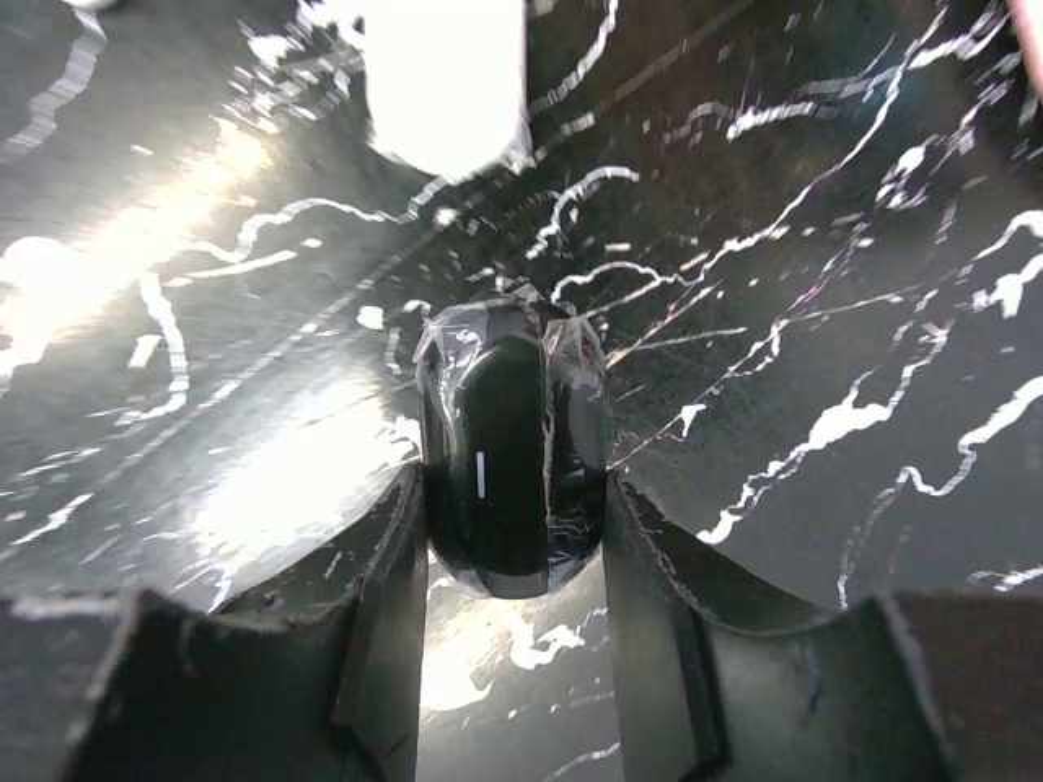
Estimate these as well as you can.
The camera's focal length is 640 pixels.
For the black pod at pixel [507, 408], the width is 39mm.
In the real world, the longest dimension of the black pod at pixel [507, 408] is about 63mm.
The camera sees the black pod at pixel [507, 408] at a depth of 124mm.
